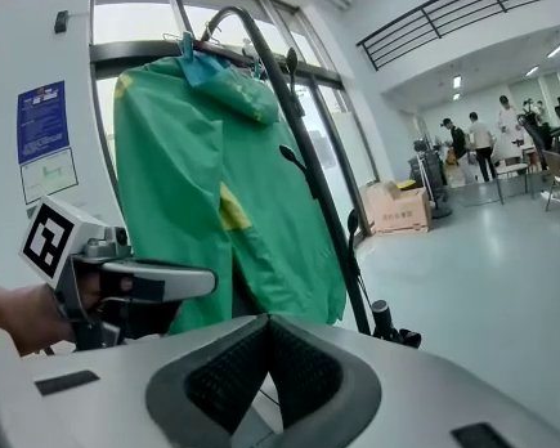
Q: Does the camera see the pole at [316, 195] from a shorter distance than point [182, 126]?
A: no
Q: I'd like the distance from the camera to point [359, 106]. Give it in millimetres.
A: 2939
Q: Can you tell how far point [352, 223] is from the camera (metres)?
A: 0.298
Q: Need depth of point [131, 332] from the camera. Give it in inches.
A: 6.2
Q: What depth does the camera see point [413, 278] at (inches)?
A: 60.9
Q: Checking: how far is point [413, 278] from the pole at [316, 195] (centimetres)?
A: 177.0
